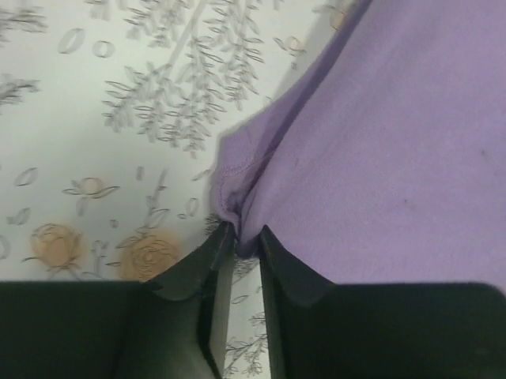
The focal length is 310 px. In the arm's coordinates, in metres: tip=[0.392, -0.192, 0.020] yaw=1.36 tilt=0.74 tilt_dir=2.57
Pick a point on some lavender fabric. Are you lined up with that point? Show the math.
Lavender fabric: pixel (373, 169)
Where the gripper would land if it went straight down: (243, 229)
Offset right in the picture ~ 0.069 m
Offset up in the picture ~ 0.027 m
Picture right, in the arm's axes = (cos(yaw), sin(yaw)) = (cos(1.36), sin(1.36)) = (0.209, 0.978)
Picture up, in the arm's axes = (-sin(yaw), cos(yaw)) = (-0.978, 0.209)
Move = offset right * picture right + offset up * picture up = 0.069 * (0.209, 0.978) + 0.027 * (-0.978, 0.209) = (-0.012, 0.073) m
Goal = tip + move = (0.392, -0.192) + (-0.012, 0.073) = (0.380, -0.119) m
Length of the move = sqrt((-0.012)**2 + 0.073**2) = 0.074 m
Lined up (within 0.02 m)? 0.074 >= 0.02, so no
